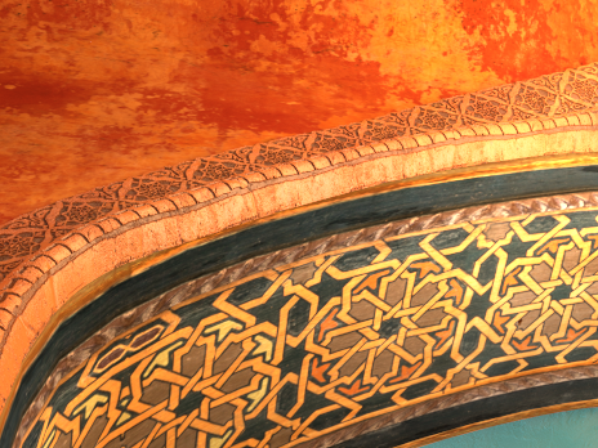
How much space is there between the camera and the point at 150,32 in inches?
141

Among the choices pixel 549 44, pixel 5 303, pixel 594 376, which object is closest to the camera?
pixel 5 303

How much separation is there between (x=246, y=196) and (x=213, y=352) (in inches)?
19.0

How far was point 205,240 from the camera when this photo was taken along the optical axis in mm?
2826

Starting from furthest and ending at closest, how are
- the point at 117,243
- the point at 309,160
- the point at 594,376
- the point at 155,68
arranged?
the point at 594,376
the point at 155,68
the point at 309,160
the point at 117,243

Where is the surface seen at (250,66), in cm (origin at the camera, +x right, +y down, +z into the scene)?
(-14, -49, 355)

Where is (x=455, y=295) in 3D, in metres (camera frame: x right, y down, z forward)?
(0.51, 0.23, 3.53)

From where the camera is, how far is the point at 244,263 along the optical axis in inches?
117

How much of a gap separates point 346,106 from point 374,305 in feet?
2.07

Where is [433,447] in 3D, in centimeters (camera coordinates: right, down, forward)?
(55, 88, 432)

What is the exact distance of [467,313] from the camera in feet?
11.8

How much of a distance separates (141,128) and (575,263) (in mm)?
1510

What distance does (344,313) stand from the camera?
10.9 feet

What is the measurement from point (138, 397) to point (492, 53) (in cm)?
163

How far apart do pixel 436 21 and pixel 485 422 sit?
145 cm

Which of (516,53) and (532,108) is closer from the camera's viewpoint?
(532,108)

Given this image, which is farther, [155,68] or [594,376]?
[594,376]

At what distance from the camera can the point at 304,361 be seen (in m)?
3.33

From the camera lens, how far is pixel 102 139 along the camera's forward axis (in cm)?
311

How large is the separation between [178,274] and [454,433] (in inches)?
59.6

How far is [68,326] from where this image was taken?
2.53 meters

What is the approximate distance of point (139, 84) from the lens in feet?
11.2

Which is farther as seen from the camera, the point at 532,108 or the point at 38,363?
the point at 532,108
